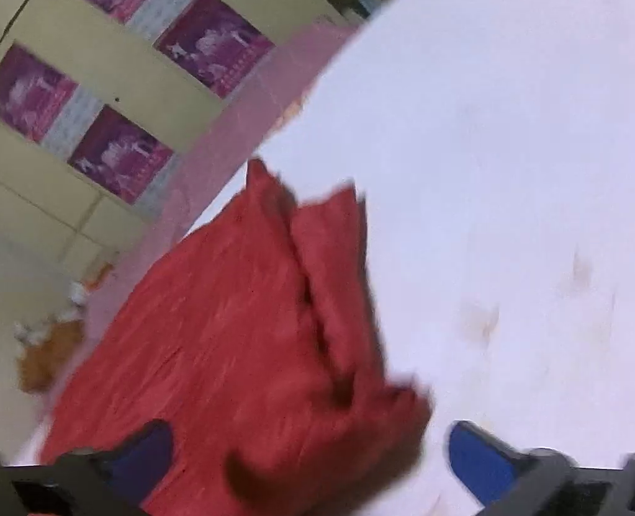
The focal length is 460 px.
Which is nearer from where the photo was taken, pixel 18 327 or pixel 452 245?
pixel 452 245

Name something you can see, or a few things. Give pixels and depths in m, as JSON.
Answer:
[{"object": "white sheet", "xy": [590, 164], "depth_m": 0.189}]

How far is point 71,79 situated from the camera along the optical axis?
2.117 meters

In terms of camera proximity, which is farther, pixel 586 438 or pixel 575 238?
pixel 575 238

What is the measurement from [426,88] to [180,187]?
167.5 centimetres

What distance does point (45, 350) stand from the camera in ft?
6.069

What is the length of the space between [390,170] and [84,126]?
2.472 meters

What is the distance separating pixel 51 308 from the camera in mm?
2260

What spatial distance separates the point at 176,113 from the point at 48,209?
3.155 feet

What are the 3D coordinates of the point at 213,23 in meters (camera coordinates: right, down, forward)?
(-0.534, -1.234, 2.181)

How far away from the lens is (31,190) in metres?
2.358

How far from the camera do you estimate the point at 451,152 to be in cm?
26.8

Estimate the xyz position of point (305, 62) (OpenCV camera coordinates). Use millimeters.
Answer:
(-40, -669, 1502)

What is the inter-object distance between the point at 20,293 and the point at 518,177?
2589mm

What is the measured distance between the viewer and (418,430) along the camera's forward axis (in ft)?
0.609

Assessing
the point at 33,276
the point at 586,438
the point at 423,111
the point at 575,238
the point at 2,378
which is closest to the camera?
the point at 586,438

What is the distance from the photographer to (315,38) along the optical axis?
1.591 metres

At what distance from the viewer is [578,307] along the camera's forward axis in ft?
0.527
